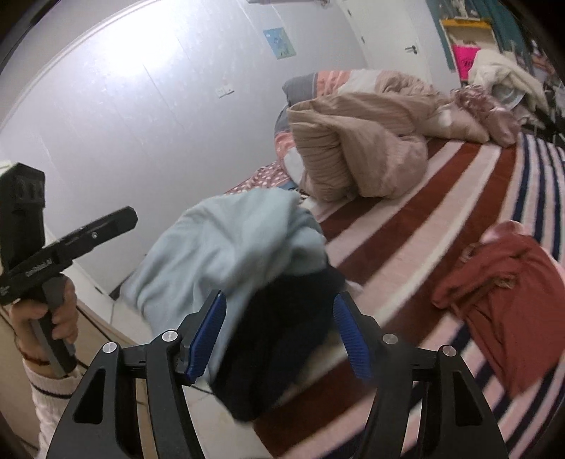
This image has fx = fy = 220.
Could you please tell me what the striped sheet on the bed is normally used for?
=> It is normally used to cover a mattress so that it is clean and comfortable to lie on.
Checking: how far is the surface at x=462, y=220 from my camera right now?
=> Around 34.3 cm
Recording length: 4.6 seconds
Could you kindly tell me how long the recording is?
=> The recording is 4.6 seconds long.
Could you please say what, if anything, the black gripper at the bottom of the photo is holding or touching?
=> The gripper's jaws are open and it doesn't appear to be holding anything.
What's the depth of the white wall at x=124, y=124 in this frame?
=> Around 130.7 cm
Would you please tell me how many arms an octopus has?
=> An octopus has eight arms.
Let me check the distance from the white wall at x=124, y=124 to the dark navy garment at x=283, y=339.
=> Around 202.9 cm
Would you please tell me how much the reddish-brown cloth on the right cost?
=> I'm afraid I can't tell what it cost from a photo.
Estimate how far from the lens the dark navy garment at x=283, y=339 is.
=> Around 21.5 cm
